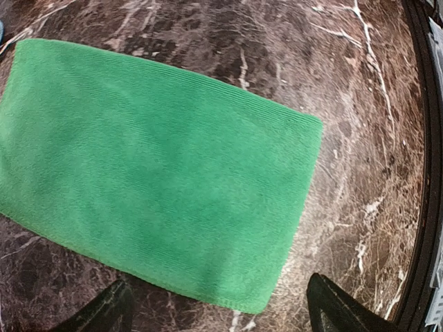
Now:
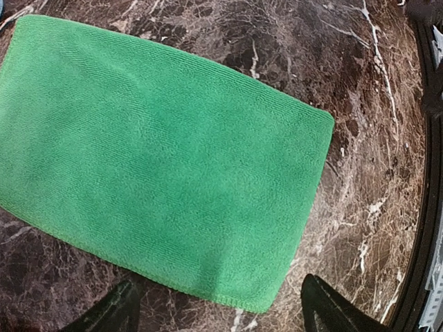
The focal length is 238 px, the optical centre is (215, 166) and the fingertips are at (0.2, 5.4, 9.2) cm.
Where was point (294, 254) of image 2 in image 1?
[287, 256]
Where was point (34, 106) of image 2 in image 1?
[38, 126]
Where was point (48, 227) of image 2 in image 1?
[54, 236]
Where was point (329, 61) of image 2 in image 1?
[320, 64]
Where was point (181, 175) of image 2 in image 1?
[174, 184]
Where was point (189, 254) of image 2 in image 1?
[184, 259]
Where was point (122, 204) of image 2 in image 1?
[120, 213]
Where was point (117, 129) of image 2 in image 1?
[113, 144]
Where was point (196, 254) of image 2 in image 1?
[191, 258]
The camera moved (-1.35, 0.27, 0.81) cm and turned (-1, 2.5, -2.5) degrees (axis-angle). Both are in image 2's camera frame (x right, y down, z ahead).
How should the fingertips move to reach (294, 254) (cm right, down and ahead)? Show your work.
In image 1: (287, 256)
Lens distortion: significant, but it mostly cancels in the depth
Without the rotation = (287, 256) rotated by (1, -2.5, 2.5) degrees = (272, 253)
Shift in x = 272 − 294 = -22 px
Pixels from centre = 272 − 215 = 57 px
Depth = (focal length × move right − pixels from centre × move ahead) / shift = (238 × (-1.35) − 57 × 0.81) / (-22) = (-321.3 − 46.17) / (-22) = -367.47 / (-22) = 16.7 cm
Right of the camera ≈ 6.1 cm
Down from the camera ≈ 6.7 cm
Offset = (right, down, depth) − fingertips = (6.1, 6.7, 16.7) − (0.2, 5.4, 9.2) = (5.9, 1.3, 7.5) cm
Between the fingers? no
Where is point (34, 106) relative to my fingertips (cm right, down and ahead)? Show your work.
In image 1: (38, 126)
Lens distortion: too large to triangulate
Estimated depth ≈ 13.7 cm
Right of the camera ≈ -13.4 cm
Down from the camera ≈ -4.5 cm
Offset = (right, down, depth) − fingertips = (-13.4, -4.5, 13.7) − (0.2, 5.4, 9.2) = (-13.6, -9.9, 4.5) cm
Between the fingers? no
